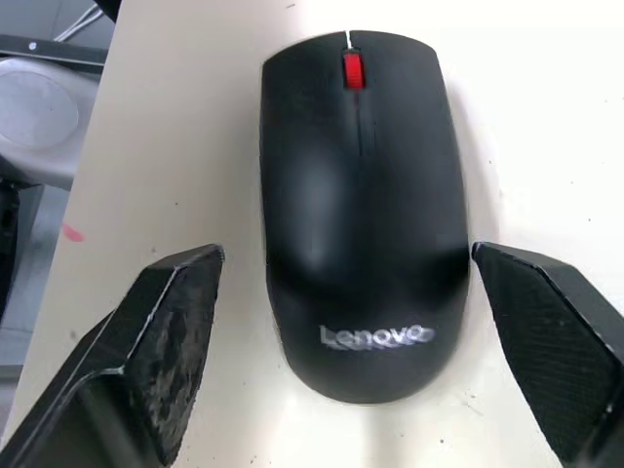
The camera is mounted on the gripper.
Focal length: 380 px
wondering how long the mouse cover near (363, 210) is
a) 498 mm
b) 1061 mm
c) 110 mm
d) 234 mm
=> c
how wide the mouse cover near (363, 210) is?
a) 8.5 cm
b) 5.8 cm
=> b
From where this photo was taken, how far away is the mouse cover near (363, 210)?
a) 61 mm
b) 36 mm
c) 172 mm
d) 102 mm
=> d
